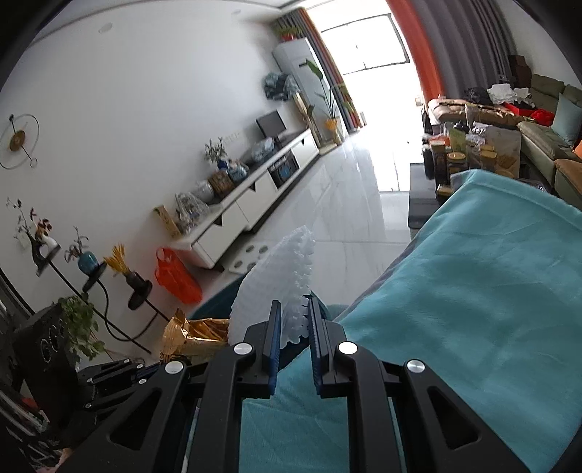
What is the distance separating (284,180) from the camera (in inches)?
80.26

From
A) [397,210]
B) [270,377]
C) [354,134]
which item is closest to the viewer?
[270,377]

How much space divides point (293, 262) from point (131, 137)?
1814 mm

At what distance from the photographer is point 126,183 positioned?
1215mm

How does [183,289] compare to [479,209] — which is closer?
[479,209]

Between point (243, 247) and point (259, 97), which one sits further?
point (259, 97)

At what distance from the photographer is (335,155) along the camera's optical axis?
2.486m

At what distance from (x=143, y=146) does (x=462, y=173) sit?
1.848 meters

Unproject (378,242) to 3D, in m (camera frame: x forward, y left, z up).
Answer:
(1.209, -0.488, 0.055)

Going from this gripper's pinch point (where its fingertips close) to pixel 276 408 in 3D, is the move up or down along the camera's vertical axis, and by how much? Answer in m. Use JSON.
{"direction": "down", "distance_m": 0.069}

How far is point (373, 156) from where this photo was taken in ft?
6.904

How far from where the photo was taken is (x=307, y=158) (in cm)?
239.2

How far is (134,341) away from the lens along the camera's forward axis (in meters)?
1.209

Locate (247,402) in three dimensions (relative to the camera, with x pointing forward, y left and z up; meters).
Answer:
(0.133, 0.032, -0.108)

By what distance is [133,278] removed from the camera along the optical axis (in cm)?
110.3

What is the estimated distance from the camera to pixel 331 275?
1171 millimetres

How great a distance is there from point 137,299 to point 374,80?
3840 mm

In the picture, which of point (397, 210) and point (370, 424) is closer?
point (370, 424)

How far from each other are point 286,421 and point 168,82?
2258 millimetres

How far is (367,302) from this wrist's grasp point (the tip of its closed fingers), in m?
0.065

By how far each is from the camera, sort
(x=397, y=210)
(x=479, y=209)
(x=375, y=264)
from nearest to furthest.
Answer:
(x=479, y=209), (x=375, y=264), (x=397, y=210)

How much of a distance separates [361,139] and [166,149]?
2.353 m

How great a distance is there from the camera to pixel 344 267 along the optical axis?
1.174 meters

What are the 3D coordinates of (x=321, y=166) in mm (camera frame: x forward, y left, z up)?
(2393, -322, 968)

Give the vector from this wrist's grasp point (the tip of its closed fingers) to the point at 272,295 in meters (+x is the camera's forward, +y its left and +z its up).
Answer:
(-0.006, 0.012, 0.013)

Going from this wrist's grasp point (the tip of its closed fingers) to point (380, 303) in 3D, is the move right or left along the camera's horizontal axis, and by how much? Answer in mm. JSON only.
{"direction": "right", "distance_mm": 64}

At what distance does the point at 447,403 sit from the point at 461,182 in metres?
0.279
